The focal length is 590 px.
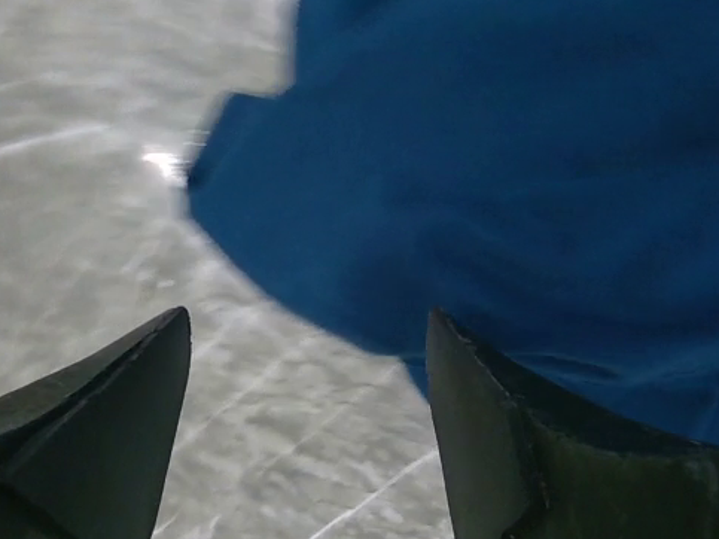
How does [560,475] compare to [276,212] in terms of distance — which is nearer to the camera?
[560,475]

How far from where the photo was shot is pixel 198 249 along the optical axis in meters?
0.268

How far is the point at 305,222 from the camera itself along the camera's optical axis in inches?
7.82

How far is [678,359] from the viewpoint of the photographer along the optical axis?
0.185m

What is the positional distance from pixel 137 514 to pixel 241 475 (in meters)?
0.194

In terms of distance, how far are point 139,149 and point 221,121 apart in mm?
60

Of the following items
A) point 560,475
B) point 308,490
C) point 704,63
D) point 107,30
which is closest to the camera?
point 560,475

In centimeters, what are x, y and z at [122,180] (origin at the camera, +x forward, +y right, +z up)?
(27.0, -11.2, 4.2)

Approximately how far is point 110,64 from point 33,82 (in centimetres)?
4.7

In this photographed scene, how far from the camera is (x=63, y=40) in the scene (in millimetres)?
261

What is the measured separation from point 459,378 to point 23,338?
0.937 ft

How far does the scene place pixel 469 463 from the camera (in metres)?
0.105

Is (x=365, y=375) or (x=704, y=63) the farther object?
(x=365, y=375)

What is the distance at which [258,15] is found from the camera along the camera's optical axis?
0.234 meters

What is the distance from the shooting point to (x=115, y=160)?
268mm

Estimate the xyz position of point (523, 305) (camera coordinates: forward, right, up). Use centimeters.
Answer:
(18.2, 5.0, -1.1)

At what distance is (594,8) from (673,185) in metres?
0.051

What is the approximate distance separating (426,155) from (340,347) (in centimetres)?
11.4

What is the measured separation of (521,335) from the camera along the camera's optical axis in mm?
189

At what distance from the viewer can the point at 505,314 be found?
0.608 feet

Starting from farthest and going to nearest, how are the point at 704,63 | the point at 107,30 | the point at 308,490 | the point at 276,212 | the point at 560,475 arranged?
the point at 308,490, the point at 107,30, the point at 276,212, the point at 704,63, the point at 560,475

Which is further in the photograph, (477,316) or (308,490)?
(308,490)

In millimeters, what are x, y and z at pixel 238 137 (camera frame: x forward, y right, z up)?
(201, -42, 46)
